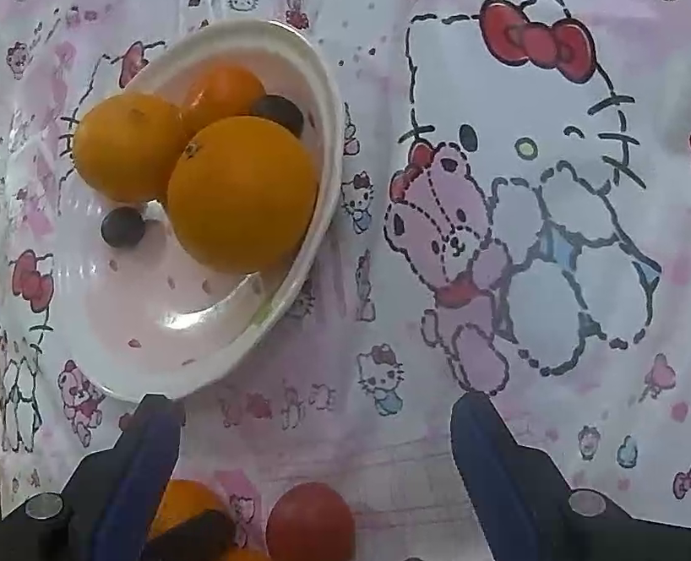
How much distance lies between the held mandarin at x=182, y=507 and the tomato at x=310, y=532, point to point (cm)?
Roughly 6.2 centimetres in a straight line.
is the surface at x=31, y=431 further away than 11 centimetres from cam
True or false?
true
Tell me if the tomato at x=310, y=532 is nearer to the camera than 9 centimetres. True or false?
false
